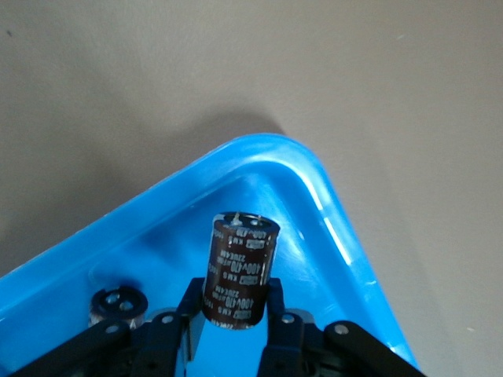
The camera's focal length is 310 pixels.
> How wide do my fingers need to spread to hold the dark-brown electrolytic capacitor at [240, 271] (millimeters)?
27 mm
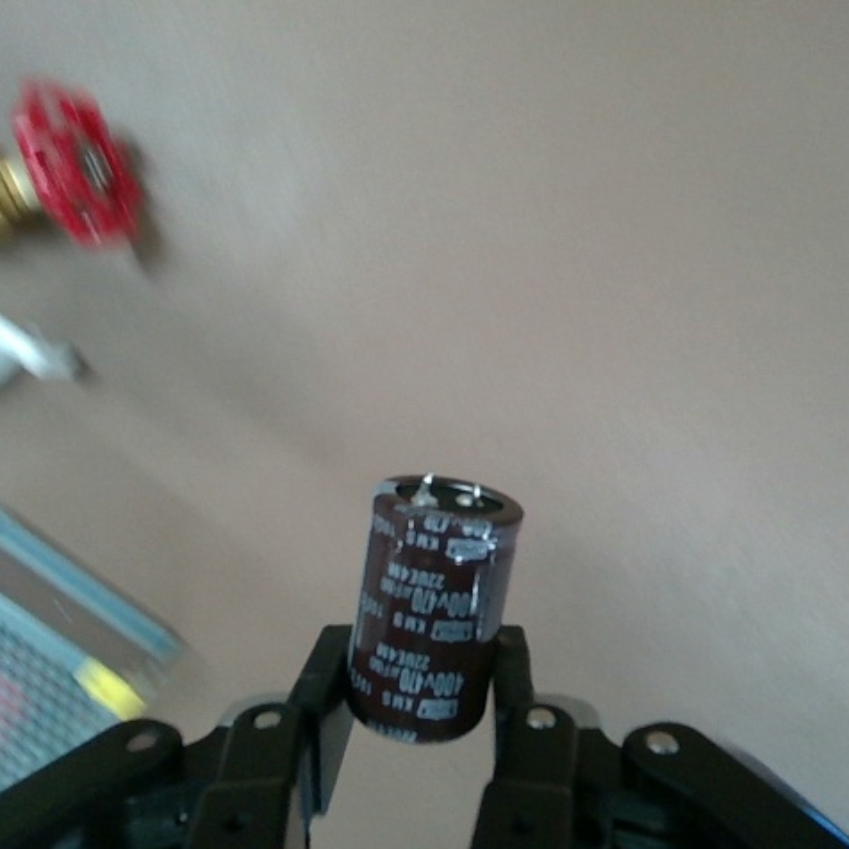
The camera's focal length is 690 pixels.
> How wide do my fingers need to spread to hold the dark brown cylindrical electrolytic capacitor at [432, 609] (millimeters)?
28 mm
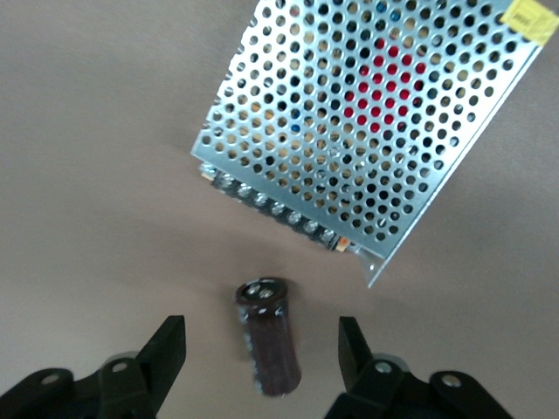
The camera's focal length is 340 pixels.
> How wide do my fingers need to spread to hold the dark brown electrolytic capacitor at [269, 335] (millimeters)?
26 mm
